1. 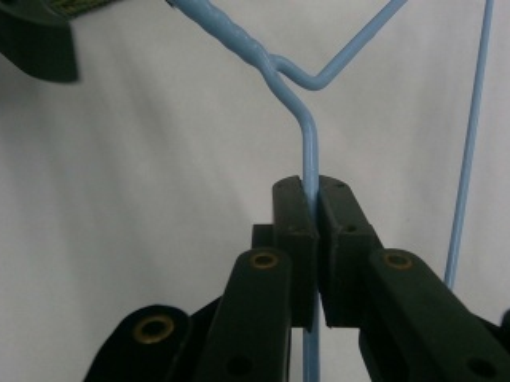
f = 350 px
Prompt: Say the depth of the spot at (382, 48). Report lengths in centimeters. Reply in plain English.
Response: The spot at (382, 48) sits about 22.1 centimetres away.

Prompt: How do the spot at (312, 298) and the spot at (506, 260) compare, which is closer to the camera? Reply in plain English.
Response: Going with the spot at (312, 298).

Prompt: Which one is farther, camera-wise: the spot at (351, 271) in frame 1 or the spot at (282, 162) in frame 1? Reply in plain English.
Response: I'd go with the spot at (282, 162) in frame 1.

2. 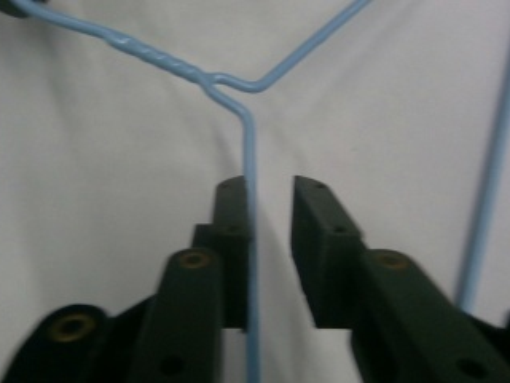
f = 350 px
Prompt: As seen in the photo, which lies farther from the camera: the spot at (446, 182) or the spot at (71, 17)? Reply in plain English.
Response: Looks like the spot at (71, 17).

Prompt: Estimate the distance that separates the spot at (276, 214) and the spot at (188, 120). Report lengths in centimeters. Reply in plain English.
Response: Roughly 5.8 centimetres in a straight line.

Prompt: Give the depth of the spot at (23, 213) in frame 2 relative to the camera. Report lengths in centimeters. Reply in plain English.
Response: 14.4 centimetres, roughly.

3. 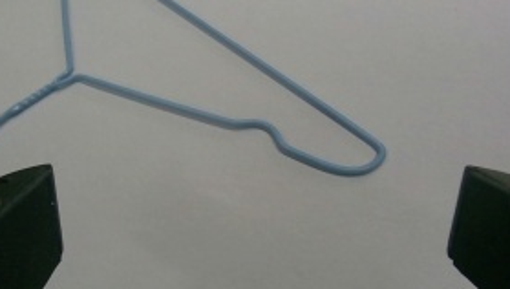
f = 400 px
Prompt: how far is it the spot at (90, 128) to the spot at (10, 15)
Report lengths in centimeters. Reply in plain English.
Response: Straight line: 16.9 centimetres.

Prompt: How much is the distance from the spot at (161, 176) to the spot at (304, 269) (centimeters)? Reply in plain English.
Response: It's about 9.7 centimetres.

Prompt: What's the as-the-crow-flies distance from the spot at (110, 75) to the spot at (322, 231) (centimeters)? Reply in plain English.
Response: About 18.6 centimetres.

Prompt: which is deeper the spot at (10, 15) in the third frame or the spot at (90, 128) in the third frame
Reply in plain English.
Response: The spot at (10, 15) in the third frame is more distant.

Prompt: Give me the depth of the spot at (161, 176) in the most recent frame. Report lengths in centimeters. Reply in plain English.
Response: That's 23.2 centimetres.

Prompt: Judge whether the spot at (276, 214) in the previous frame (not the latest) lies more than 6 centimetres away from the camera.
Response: yes

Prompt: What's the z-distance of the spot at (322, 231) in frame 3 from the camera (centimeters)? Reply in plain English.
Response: Approximately 20.9 centimetres.

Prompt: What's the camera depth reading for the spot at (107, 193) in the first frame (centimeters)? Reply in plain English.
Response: Somewhere near 21.1 centimetres.

